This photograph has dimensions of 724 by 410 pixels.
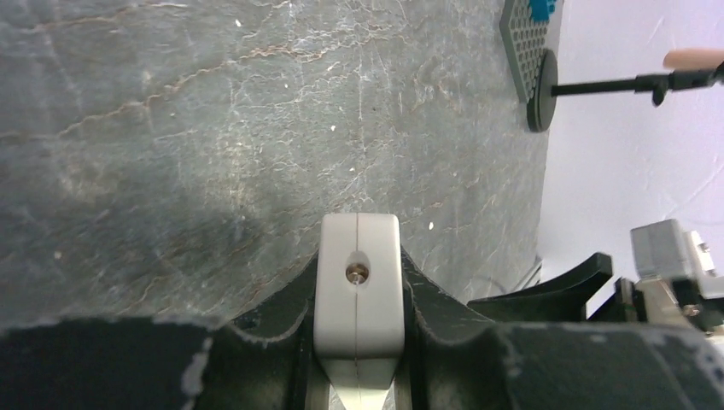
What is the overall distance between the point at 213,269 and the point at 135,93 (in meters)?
0.064

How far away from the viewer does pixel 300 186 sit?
0.543 ft

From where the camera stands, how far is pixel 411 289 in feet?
0.317

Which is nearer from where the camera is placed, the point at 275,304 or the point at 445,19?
the point at 275,304

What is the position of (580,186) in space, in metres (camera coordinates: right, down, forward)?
(0.392, -0.034, 0.674)

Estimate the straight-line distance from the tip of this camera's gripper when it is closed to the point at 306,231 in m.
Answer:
0.036

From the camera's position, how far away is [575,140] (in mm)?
667

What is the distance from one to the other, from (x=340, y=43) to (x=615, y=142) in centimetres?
64.1

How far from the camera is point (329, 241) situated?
0.288ft

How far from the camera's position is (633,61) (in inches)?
23.97

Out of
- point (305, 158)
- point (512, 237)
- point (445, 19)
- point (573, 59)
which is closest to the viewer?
point (305, 158)

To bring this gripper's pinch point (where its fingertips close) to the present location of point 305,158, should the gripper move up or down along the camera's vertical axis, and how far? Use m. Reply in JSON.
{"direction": "up", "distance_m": 0.041}

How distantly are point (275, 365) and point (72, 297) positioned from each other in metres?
0.086

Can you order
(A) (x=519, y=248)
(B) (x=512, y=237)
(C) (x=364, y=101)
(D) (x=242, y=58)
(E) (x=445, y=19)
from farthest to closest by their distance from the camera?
(A) (x=519, y=248), (B) (x=512, y=237), (E) (x=445, y=19), (C) (x=364, y=101), (D) (x=242, y=58)

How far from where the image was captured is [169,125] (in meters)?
0.115

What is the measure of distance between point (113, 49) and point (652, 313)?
0.276 m

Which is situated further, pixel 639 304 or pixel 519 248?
pixel 519 248

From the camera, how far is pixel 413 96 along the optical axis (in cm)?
23.8

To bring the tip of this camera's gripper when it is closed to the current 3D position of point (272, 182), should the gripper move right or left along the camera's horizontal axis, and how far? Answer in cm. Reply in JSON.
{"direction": "left", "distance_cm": 3.7}

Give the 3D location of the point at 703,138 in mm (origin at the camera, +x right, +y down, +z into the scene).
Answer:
(527, -104, 572)

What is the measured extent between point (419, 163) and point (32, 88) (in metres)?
0.206

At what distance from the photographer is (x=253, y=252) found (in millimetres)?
148

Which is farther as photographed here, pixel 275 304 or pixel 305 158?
pixel 305 158

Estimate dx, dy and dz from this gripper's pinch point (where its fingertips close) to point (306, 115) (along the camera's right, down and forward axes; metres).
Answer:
(-0.025, -0.059, 0.014)

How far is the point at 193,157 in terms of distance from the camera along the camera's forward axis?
4.83 inches

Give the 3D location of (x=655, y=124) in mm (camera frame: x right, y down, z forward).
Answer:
(476, -134, 602)

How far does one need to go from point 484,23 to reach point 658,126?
18.39 inches
